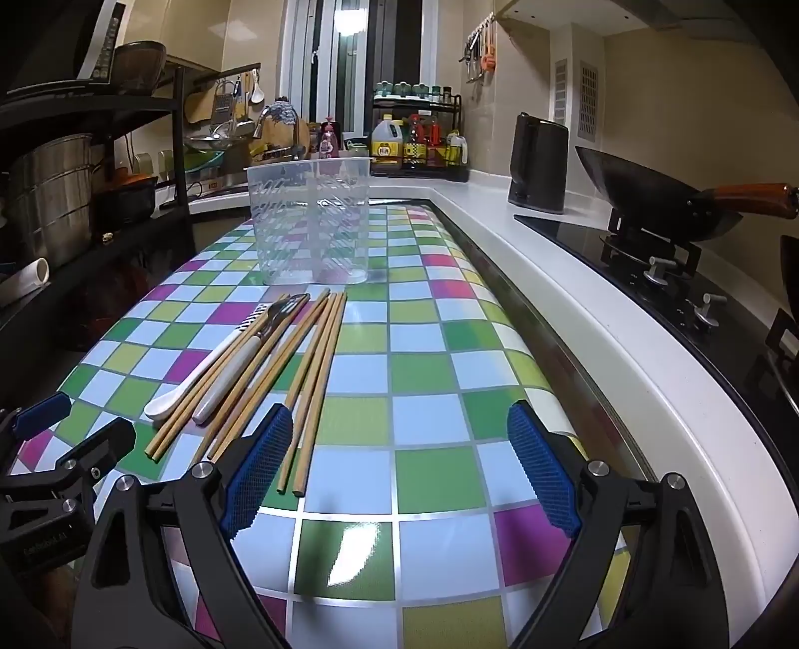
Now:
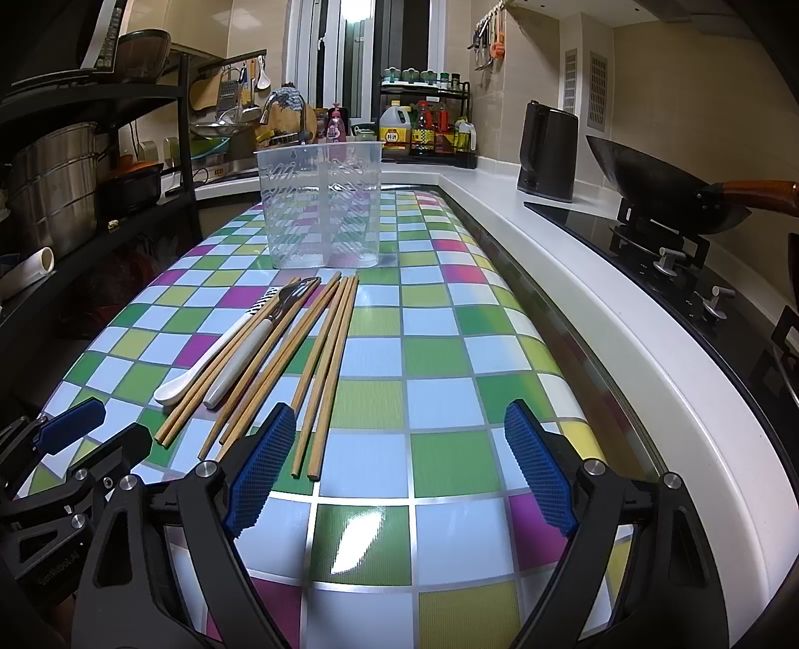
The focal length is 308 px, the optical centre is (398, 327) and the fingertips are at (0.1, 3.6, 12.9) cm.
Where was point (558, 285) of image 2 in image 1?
[547, 299]
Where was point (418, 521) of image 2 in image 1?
[402, 538]
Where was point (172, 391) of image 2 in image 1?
[162, 406]
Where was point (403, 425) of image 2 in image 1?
[388, 441]
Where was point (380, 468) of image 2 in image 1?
[365, 484]
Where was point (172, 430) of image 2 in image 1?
[161, 445]
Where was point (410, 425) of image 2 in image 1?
[395, 442]
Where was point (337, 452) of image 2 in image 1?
[322, 469]
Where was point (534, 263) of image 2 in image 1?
[523, 277]
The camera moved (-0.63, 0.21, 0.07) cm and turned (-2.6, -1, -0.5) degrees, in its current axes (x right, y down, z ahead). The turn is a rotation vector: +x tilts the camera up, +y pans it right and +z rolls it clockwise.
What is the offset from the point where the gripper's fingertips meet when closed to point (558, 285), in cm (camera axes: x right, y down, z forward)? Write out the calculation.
Same point in image 1: (547, 299)
Lens distortion: too large to triangulate
Depth ≈ 27.2 cm
Right of the camera ≈ 15.7 cm
Down from the camera ≈ -4.1 cm
From the fingertips = (right, down, depth) - fingertips = (15.7, -4.1, 27.2) - (0.1, 3.6, 12.9) = (15.6, -7.7, 14.3) cm
Between the fingers? no
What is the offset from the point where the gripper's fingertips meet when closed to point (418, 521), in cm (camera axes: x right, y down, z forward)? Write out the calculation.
Same point in image 1: (402, 538)
Lens distortion: too large to triangulate
Depth ≈ 13.1 cm
Right of the camera ≈ 1.0 cm
Down from the camera ≈ 9.7 cm
From the fingertips = (right, down, depth) - fingertips = (1.0, 9.7, 13.1) - (0.1, 3.6, 12.9) = (0.9, 6.1, 0.2) cm
Between the fingers? no
